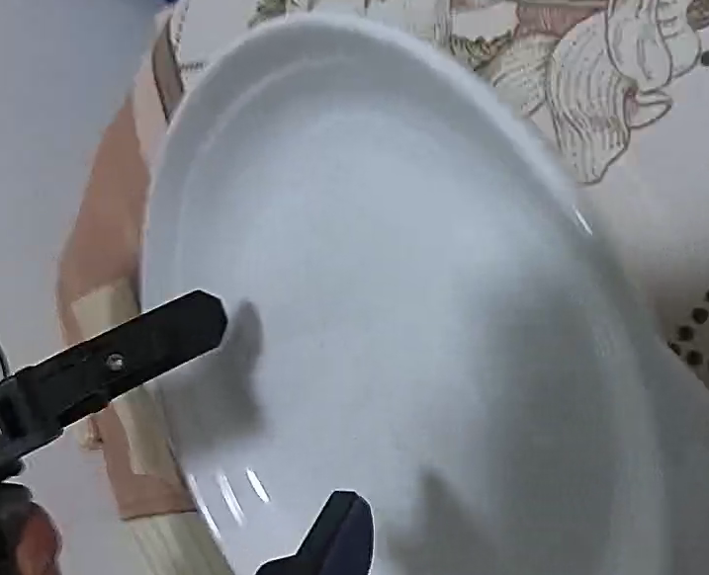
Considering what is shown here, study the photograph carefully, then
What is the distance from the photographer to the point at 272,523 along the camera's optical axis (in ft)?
0.616

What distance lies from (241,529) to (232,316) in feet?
0.231

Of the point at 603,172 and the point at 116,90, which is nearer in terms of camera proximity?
the point at 603,172

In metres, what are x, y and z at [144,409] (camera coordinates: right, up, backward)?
(-0.125, -0.066, -0.337)

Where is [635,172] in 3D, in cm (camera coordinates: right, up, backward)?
(5.1, 2.2, -10.3)

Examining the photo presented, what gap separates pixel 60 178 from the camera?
53.5cm

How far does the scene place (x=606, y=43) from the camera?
102mm

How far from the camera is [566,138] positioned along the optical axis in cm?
11.3

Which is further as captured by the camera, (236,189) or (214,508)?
(214,508)

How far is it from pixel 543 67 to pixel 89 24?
0.630 m

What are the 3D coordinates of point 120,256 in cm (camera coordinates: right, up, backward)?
(-13.3, 1.9, -32.5)

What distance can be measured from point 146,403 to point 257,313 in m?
0.187

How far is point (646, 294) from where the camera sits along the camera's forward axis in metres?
0.105

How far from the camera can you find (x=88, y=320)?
376 mm

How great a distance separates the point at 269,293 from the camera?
17.5 centimetres

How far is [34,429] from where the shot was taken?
12.4 cm

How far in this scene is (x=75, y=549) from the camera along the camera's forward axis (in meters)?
0.449

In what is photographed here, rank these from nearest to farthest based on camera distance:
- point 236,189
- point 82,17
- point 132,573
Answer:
point 236,189
point 132,573
point 82,17

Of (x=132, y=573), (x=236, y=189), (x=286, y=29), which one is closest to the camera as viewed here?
(x=286, y=29)

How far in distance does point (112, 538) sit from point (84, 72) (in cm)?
44.6

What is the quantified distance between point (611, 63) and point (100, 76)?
0.606 meters

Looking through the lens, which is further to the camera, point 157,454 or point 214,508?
point 157,454
